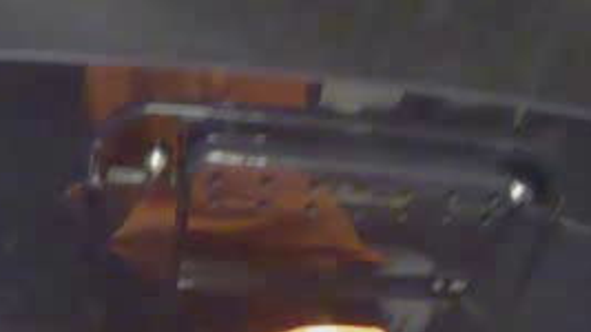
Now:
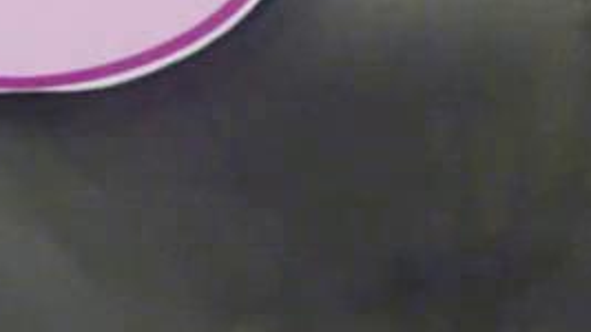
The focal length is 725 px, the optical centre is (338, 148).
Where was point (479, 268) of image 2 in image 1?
[362, 4]
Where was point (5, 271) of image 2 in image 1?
out of view
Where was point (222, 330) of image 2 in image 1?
[184, 25]
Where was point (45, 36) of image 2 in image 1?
out of view
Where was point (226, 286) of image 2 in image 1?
out of view
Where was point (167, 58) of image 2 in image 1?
out of view
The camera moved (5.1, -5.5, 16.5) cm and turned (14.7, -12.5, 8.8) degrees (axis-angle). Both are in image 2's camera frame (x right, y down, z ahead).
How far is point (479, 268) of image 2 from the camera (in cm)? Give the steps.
In image 1: (362, 4)
Lens distortion: too large to triangulate
Estimated depth ≈ 30.1 cm
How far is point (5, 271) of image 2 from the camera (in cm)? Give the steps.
In image 1: out of view, so can't triangulate
Estimated depth ≈ 31.0 cm
